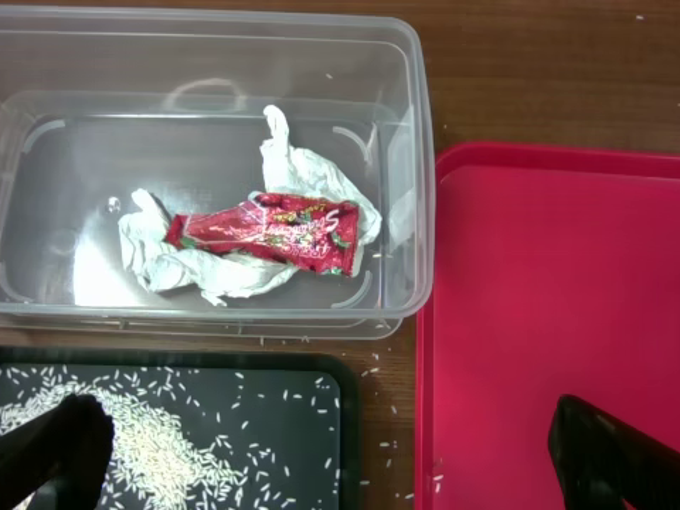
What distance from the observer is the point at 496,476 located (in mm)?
310

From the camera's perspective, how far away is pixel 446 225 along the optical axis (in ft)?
1.168

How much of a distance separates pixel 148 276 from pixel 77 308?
0.319ft

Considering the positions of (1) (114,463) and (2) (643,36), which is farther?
(2) (643,36)

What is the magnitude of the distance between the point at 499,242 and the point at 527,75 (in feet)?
0.512

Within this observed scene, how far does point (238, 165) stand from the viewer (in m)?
0.366

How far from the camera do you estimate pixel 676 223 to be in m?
0.363

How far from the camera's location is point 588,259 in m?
0.353

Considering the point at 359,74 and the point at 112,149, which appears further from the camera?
the point at 112,149

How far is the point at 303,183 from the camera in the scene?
341 mm

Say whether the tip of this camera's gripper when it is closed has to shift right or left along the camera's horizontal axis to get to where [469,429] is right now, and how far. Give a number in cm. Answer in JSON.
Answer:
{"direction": "right", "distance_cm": 9.2}

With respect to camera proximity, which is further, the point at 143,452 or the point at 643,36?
the point at 643,36

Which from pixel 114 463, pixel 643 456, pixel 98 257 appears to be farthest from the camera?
pixel 98 257

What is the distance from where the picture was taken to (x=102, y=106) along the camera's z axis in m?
0.370

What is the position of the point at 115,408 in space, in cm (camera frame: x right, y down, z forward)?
(-15.5, 10.6, 31.2)

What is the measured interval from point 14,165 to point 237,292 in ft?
0.713

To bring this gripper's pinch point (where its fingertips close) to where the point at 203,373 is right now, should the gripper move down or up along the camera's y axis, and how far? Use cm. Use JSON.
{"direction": "down", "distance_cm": 4.9}

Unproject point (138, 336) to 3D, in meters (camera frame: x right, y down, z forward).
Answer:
(-0.147, 0.059, 0.329)

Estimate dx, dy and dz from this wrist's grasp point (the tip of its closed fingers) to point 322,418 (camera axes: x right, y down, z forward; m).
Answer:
(-0.009, 0.078, 0.221)

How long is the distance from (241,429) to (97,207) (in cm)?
20.3

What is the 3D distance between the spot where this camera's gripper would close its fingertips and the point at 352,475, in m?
0.238

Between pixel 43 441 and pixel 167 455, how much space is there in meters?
0.263

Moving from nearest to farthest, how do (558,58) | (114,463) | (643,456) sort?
(643,456), (114,463), (558,58)

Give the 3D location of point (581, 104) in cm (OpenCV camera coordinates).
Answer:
(20.4, -12.8, 39.1)

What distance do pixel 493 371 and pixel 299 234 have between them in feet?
0.553

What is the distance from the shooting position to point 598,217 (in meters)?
0.363

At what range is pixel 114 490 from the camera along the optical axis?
298 mm
